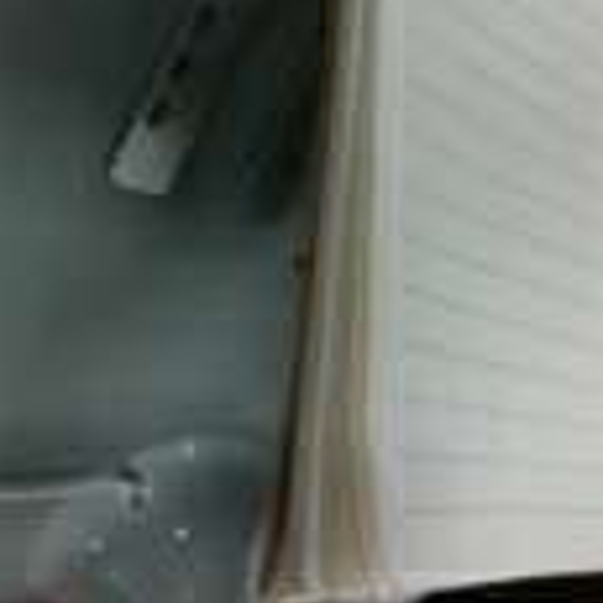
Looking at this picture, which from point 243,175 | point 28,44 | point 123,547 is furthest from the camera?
point 123,547

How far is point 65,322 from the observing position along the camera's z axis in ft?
0.952

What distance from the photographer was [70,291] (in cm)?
28.3

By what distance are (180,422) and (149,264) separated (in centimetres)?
8.8

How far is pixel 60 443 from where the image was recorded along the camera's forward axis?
32.5 cm

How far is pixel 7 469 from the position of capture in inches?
12.61

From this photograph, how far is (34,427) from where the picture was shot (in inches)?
12.36

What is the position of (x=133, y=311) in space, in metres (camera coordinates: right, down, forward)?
(-0.063, 0.004, 0.301)

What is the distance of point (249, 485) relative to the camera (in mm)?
388

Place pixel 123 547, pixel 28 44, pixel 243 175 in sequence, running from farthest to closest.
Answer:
pixel 123 547
pixel 243 175
pixel 28 44

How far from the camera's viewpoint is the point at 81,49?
0.235 m

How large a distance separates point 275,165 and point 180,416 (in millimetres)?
123

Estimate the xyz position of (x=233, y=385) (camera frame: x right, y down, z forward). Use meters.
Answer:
(-0.030, 0.037, 0.349)

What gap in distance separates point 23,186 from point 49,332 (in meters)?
0.060

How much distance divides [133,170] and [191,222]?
3.3 cm

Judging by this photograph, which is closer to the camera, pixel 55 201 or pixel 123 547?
pixel 55 201

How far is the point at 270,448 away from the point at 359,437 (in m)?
0.282

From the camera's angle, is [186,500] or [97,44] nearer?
[97,44]

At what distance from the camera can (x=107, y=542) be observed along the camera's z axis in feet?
1.175

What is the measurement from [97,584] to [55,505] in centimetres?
5.0

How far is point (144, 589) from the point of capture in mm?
373

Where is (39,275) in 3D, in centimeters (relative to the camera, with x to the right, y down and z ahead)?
(-8.9, -0.9, 27.4)

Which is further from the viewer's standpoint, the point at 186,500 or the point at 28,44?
the point at 186,500
